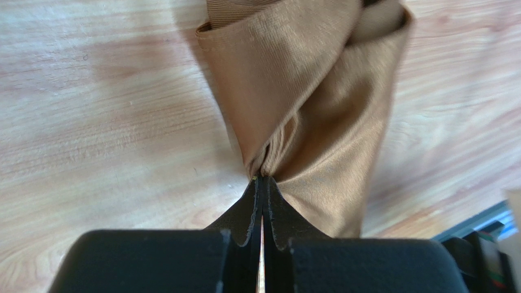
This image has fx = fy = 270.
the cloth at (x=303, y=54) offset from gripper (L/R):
Right 1.9 centimeters.
